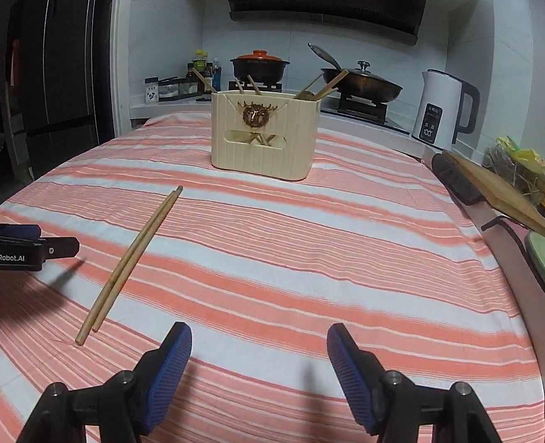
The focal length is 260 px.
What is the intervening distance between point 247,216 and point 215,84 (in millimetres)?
1193

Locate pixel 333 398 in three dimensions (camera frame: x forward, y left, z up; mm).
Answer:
(125, -39, -105)

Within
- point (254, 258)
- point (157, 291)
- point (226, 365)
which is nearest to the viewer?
point (226, 365)

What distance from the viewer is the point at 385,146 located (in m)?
0.678

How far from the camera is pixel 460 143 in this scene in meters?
0.744

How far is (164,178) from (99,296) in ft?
0.791

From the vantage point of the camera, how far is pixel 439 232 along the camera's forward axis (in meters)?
0.303

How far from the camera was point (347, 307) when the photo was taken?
0.623 feet

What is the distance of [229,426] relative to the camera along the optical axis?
0.345 ft

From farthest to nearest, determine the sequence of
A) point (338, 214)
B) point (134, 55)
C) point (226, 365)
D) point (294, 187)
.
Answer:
point (134, 55), point (294, 187), point (338, 214), point (226, 365)

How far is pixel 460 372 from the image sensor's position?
13.4 centimetres

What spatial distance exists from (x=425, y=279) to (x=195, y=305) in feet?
0.727

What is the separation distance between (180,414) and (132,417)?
77mm

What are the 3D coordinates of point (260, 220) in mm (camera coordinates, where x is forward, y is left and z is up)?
(283, 13, 2)

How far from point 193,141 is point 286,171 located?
268 millimetres

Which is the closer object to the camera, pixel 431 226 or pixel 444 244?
pixel 444 244

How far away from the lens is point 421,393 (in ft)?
0.200

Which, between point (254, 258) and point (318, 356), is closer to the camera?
point (318, 356)

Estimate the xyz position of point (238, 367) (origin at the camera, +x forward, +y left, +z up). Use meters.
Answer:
(0.139, 0.020, -0.090)

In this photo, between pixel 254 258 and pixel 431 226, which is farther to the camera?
pixel 431 226

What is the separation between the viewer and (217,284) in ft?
0.648

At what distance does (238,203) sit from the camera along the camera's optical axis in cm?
31.2

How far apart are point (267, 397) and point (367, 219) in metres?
0.246
